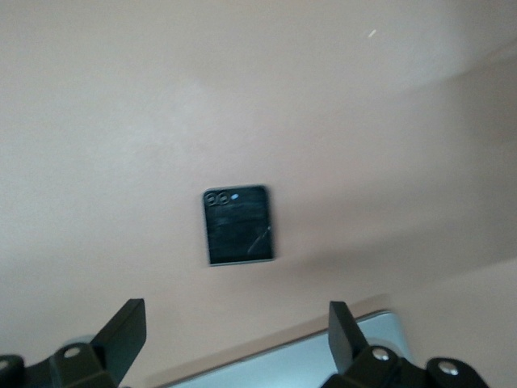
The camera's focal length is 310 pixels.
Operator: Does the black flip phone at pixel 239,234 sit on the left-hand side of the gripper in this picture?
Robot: yes
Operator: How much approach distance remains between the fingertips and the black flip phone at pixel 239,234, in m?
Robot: Roughly 0.182m.
